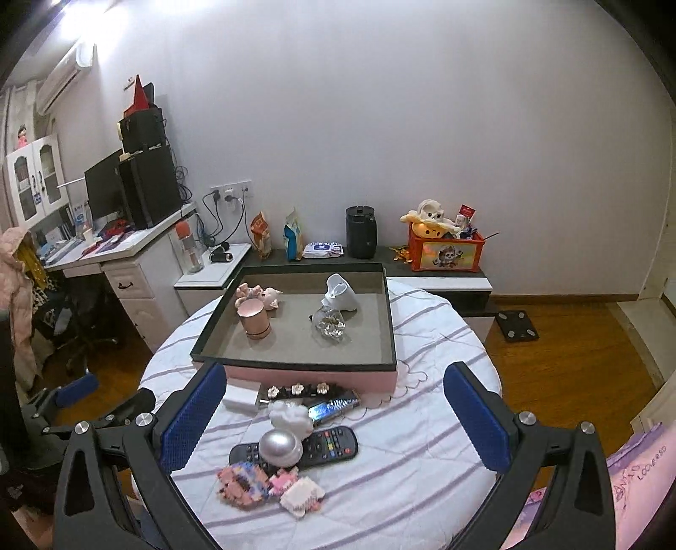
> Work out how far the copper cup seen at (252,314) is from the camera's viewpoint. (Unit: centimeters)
The camera is 39 cm from the copper cup seen at (252,314).
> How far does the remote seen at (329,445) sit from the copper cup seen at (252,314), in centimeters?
I get 22 cm.
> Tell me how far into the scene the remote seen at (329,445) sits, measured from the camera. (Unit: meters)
I'd estimate 0.26 m.
